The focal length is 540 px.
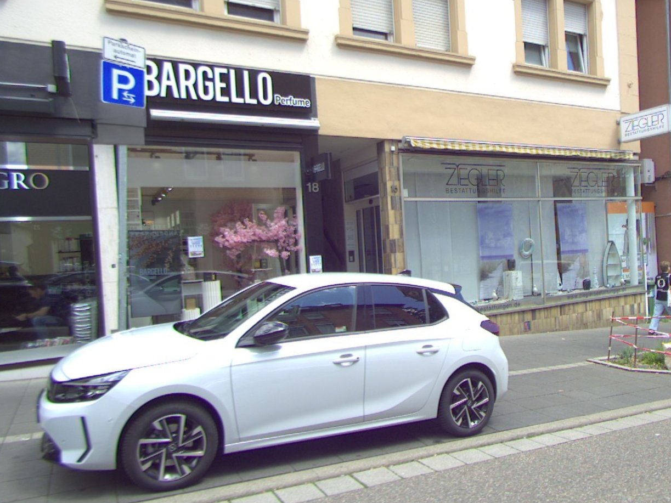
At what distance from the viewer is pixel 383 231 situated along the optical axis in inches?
392

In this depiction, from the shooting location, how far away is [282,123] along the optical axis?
351 inches

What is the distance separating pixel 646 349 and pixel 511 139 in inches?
193

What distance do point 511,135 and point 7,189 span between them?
880cm

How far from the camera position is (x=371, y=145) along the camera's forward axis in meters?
10.2

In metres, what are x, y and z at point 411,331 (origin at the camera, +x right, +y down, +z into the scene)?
(0.68, 0.67, 4.69)

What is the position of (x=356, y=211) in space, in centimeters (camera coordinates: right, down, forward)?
(49, -82, 1160)

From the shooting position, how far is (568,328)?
11.1 metres

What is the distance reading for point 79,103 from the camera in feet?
25.9

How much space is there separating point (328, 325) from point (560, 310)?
29.4ft

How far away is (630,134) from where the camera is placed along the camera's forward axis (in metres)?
11.9

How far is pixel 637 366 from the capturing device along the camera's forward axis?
7442 millimetres

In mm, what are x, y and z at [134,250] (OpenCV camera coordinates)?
(-2951, -16, 8492)

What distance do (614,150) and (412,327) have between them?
396 inches

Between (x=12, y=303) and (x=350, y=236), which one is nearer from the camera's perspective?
(x=12, y=303)

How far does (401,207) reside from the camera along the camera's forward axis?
35.4ft

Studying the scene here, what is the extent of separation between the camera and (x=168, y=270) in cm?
865

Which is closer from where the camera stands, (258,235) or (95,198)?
(95,198)

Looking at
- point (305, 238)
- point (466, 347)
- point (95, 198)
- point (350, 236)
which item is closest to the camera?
point (466, 347)

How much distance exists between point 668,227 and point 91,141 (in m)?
14.3

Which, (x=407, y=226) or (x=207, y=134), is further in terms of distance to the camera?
(x=407, y=226)

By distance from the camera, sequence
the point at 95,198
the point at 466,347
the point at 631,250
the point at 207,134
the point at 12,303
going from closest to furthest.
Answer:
the point at 466,347 → the point at 95,198 → the point at 207,134 → the point at 12,303 → the point at 631,250

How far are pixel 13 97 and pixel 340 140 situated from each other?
5.11 metres
